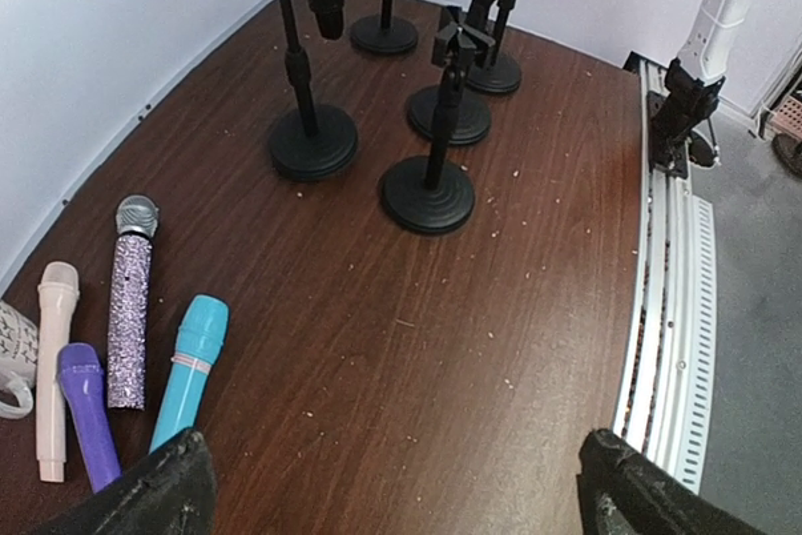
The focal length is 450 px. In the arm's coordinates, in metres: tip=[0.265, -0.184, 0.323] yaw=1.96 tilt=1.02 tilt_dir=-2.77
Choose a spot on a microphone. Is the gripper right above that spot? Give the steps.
Microphone: pixel (201, 334)
Spot straight below the gripper: (381, 486)
Gap right in the image ≈ -0.170 m
Gap up in the image ≈ 0.121 m
Image right, in the arm's axes = (cos(yaw), sin(yaw)) = (cos(1.96), sin(1.96)) = (-0.379, 0.925)
Image up, in the arm's axes = (-sin(yaw), cos(yaw)) = (-0.925, -0.379)
Move = gap right × image right + gap up × image up = -0.170 × (-0.379, 0.925) + 0.121 × (-0.925, -0.379) = (-0.047, -0.203) m
New position = tip + move = (0.265, -0.184) + (-0.047, -0.203) = (0.218, -0.387) m
Length of the move = √((-0.047)² + (-0.203)²) = 0.208 m
Lined up (within 0.02 m)? 0.208 ≥ 0.02, so no
